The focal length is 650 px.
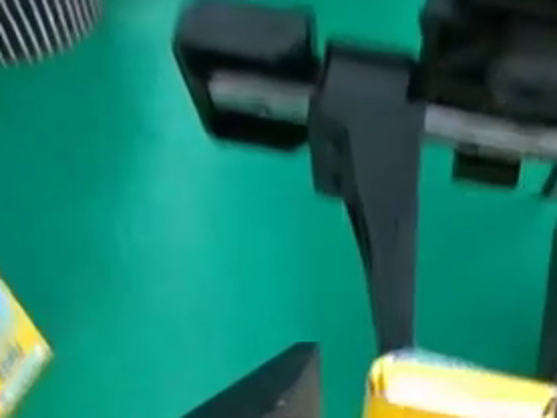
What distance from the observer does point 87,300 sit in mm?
418

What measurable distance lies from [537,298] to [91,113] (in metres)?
0.335

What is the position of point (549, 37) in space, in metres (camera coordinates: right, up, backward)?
(0.072, 0.046, -0.167)

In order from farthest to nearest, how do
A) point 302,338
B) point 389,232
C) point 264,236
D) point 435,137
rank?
point 264,236 → point 302,338 → point 435,137 → point 389,232

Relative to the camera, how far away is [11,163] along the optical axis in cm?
47.2

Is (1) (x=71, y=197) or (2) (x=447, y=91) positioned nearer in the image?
(2) (x=447, y=91)

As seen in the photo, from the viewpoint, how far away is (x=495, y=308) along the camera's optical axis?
0.414 metres

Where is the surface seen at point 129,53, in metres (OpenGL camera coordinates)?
(-0.106, 0.114, -0.529)

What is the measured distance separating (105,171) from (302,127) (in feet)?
0.937

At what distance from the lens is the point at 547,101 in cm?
16.8

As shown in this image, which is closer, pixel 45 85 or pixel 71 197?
pixel 71 197

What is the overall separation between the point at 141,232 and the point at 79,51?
0.541 ft

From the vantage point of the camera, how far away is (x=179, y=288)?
422 mm

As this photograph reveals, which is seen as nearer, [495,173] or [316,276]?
[495,173]

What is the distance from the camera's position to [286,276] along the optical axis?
42.7 cm

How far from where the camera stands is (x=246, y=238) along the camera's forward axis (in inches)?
17.40

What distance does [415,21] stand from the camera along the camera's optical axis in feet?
1.835

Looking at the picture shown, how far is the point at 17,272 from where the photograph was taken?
0.429 metres

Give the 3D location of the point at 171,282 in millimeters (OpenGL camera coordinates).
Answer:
(-64, -46, -425)

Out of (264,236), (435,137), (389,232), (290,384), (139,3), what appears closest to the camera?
(290,384)

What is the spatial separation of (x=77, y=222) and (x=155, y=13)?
194 millimetres

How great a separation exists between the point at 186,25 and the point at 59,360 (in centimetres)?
27.7

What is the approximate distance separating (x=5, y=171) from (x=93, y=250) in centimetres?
8.4
